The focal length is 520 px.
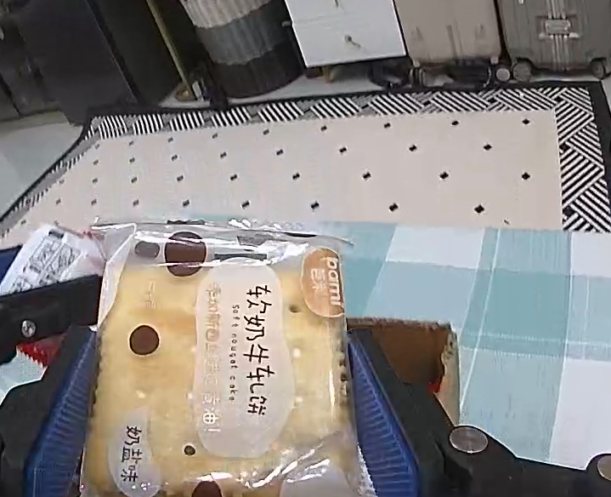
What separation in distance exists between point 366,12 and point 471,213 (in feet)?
2.985

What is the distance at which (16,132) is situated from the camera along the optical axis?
2.924m

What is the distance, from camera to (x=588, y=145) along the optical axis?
1376 mm

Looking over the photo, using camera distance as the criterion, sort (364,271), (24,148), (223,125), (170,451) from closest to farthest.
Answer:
(170,451) → (364,271) → (223,125) → (24,148)

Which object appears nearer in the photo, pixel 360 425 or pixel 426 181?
pixel 360 425

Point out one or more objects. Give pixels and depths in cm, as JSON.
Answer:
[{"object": "nougat cake", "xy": [221, 371], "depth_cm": 11.5}]

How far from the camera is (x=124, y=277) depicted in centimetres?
12.8

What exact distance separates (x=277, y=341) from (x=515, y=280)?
0.354 m

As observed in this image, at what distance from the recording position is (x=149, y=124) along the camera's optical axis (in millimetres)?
2324

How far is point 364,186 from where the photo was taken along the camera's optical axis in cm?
157.7

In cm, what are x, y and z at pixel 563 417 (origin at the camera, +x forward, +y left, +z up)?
(31.9, -18.4, -11.9)

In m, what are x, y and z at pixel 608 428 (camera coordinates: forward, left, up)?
(0.301, -0.214, -0.125)

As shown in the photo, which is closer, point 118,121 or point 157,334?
point 157,334

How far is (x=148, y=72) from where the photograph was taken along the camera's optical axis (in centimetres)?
231.9

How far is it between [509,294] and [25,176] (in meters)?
2.516

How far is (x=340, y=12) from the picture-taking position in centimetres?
182.0

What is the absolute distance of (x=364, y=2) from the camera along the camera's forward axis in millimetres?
1763

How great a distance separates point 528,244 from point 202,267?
38.8 cm
